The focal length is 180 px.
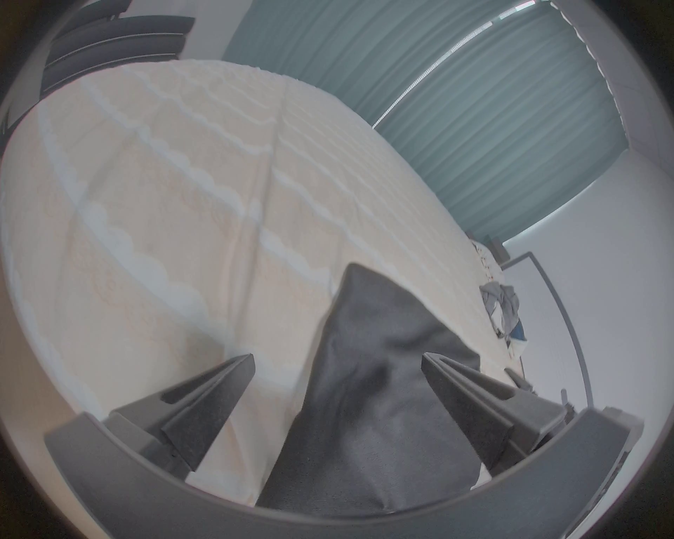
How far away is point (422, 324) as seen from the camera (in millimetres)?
174

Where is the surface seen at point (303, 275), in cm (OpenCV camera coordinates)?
(-2.4, 0.4, 13.1)

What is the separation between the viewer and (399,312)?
6.40 inches

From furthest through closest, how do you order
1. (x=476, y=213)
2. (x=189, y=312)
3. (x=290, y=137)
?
(x=476, y=213) → (x=290, y=137) → (x=189, y=312)

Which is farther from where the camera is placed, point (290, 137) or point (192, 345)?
point (290, 137)

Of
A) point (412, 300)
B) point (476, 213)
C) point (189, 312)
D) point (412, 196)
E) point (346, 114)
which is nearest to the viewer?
point (189, 312)

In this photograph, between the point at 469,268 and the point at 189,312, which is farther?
the point at 469,268

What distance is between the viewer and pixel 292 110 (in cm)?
29.3

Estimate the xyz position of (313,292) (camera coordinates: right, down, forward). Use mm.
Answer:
(-16, 16, 131)

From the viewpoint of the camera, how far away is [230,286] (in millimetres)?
95

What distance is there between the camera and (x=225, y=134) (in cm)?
14.0

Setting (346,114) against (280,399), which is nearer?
(280,399)

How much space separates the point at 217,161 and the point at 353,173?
230 mm

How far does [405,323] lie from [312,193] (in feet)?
0.524

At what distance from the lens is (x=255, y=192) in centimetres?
13.4

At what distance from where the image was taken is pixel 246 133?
0.160 meters

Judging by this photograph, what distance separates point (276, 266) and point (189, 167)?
105 millimetres

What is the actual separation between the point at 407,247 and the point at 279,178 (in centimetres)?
22.1

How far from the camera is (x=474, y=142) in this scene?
102.6 cm

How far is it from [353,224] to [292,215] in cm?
8.7

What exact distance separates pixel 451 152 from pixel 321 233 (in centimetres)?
163.9

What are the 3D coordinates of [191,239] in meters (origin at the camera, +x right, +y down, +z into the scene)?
(-0.085, -0.018, 0.090)

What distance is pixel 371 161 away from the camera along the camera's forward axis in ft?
1.386
